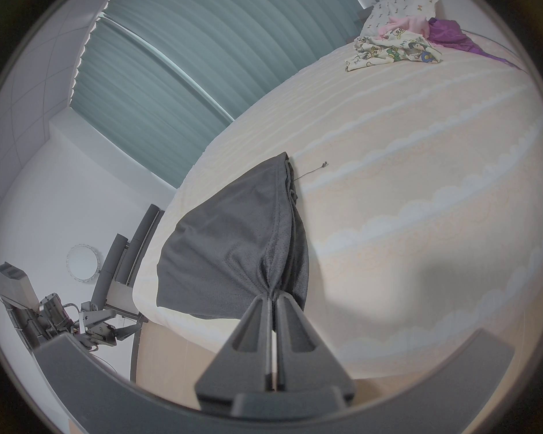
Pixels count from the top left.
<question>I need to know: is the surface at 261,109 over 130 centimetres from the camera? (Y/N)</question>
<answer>N</answer>
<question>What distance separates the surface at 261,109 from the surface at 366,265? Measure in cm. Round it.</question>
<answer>roughly 81 centimetres</answer>
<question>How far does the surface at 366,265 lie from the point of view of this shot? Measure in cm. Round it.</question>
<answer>It's 9 centimetres away.</answer>
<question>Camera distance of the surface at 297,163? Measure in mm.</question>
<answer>196 millimetres from the camera.</answer>
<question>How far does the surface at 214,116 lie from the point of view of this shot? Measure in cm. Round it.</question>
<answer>Looks like 141 centimetres.</answer>
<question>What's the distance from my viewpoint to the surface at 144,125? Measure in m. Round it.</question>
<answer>Its depth is about 1.36 metres.</answer>
